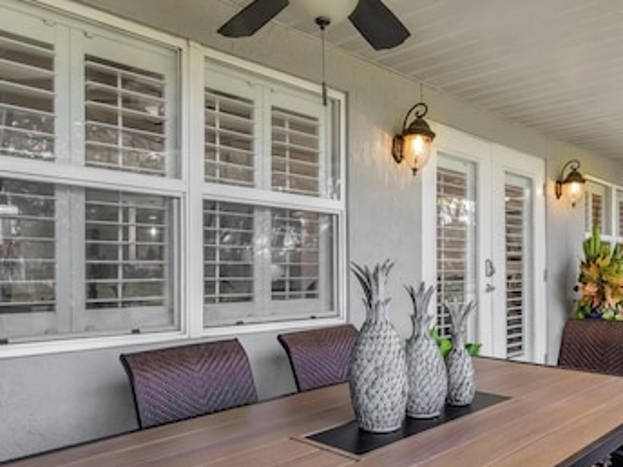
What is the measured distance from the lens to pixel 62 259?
237 cm

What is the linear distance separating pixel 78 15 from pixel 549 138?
4.33 metres

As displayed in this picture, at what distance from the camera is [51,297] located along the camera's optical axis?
2321mm

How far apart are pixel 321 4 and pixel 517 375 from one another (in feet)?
5.60

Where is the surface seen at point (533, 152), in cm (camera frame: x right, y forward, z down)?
(209, 505, -75)

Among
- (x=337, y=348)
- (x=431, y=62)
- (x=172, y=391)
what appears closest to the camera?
(x=172, y=391)

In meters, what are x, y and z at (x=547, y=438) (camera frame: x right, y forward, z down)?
(0.69, 1.49, 0.60)

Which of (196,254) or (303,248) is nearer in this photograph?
(196,254)

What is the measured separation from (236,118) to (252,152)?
0.63ft

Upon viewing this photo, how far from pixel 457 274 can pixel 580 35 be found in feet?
6.16

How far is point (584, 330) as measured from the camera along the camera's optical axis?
111 inches

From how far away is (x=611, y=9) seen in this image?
275cm

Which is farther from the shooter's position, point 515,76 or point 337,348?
point 515,76

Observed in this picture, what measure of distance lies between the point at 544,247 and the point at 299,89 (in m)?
3.05

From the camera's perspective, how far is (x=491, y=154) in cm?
458

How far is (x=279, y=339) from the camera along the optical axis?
7.88 feet

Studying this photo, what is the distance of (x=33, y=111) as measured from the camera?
232 cm

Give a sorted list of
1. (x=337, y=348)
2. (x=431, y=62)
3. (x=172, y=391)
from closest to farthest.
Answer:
(x=172, y=391) → (x=337, y=348) → (x=431, y=62)

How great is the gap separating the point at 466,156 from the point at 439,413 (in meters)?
2.99

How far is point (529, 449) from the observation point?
1.40 m

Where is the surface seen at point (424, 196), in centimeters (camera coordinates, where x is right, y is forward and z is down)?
(82, 390, -26)

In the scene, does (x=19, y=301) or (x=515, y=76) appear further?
(x=515, y=76)

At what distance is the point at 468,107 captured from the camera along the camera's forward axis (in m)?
4.35
